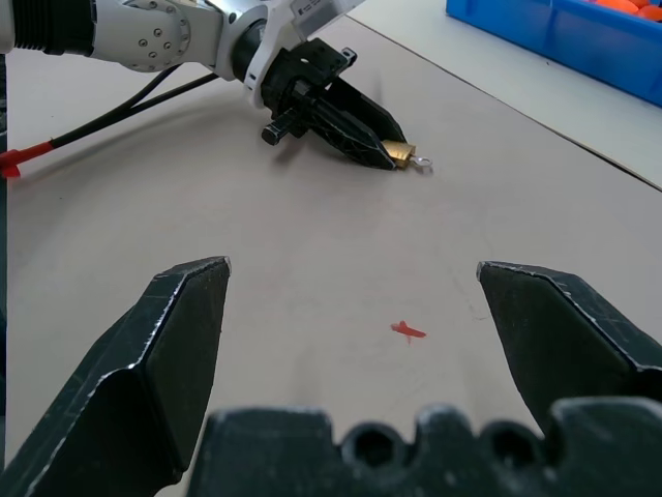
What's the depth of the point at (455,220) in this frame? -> About 0.248 m.
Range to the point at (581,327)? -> About 0.066 m.
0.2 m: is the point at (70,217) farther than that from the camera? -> Yes.
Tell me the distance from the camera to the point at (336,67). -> About 0.279 m.
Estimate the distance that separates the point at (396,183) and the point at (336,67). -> About 0.091 m.
